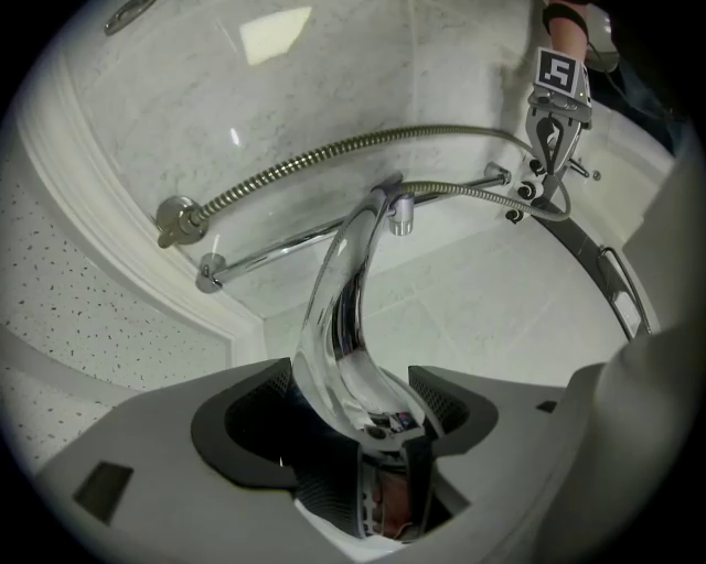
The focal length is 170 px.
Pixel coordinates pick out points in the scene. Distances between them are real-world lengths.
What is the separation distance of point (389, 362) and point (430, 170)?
0.39 m

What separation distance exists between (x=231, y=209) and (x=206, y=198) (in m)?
0.04

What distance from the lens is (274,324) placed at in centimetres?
40.0

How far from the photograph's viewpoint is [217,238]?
0.21 metres

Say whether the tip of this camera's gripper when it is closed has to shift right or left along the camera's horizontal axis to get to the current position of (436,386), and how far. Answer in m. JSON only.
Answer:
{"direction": "right", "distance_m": 0.034}

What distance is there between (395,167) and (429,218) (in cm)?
17.4

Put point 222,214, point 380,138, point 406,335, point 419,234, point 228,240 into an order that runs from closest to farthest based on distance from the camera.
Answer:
1. point 380,138
2. point 222,214
3. point 228,240
4. point 406,335
5. point 419,234

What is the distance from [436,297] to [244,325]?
1.548 ft

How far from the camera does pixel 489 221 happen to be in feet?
1.58

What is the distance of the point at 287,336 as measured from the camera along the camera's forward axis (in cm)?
37.8

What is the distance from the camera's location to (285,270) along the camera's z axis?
1.052 feet

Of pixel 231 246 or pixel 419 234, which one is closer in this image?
pixel 231 246

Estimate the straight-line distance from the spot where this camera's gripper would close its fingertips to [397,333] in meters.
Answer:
0.27

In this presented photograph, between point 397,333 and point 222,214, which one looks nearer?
point 222,214

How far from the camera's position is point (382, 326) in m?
0.37

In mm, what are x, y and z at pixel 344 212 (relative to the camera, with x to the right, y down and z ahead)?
(-9, -115, 270)

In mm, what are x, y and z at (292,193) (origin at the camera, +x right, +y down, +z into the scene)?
(-80, -122, 213)

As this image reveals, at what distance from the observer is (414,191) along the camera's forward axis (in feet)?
0.70

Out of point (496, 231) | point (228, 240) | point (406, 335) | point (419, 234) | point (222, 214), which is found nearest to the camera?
point (222, 214)

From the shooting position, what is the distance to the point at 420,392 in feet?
0.27

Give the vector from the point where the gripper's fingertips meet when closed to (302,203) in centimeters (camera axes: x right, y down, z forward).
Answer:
(-7.8, -16.7, 12.1)

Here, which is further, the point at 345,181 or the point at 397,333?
the point at 397,333

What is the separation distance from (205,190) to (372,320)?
1.264ft

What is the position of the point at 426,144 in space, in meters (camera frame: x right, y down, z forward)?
(0.124, -0.221, 0.215)

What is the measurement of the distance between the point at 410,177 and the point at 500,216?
1.680 ft

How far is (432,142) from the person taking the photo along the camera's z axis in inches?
8.43

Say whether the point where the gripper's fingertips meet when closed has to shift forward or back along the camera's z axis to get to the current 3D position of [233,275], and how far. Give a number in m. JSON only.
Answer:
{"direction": "forward", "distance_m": 0.105}
